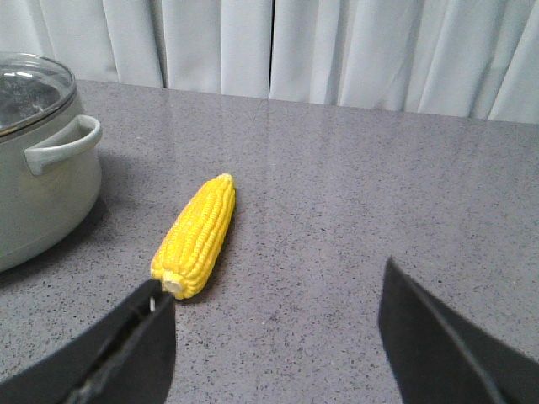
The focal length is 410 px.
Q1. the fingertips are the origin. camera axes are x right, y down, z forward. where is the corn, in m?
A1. -0.071, 0.022, 0.233

